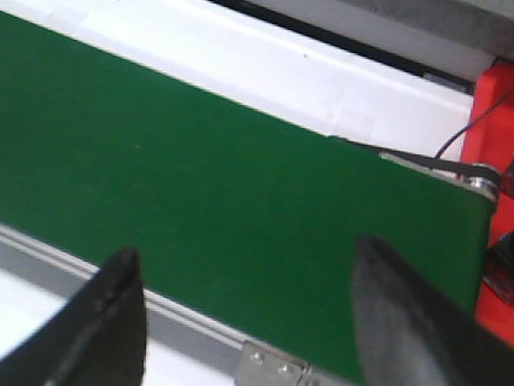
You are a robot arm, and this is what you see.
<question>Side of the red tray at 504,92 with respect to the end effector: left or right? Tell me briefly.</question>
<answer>Right, I think.</answer>
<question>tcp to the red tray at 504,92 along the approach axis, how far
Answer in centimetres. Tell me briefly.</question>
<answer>Something like 38.5 centimetres.</answer>
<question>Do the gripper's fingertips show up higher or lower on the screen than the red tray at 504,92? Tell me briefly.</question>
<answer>In the photo, the gripper's fingertips appear lower than the red tray at 504,92.</answer>
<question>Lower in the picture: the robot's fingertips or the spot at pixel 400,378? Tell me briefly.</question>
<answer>In the picture, the spot at pixel 400,378 appears lower than the robot's fingertips.</answer>
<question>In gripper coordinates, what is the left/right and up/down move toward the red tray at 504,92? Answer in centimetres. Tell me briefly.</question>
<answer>Move the gripper 21.6 centimetres right and 7.9 centimetres down.</answer>
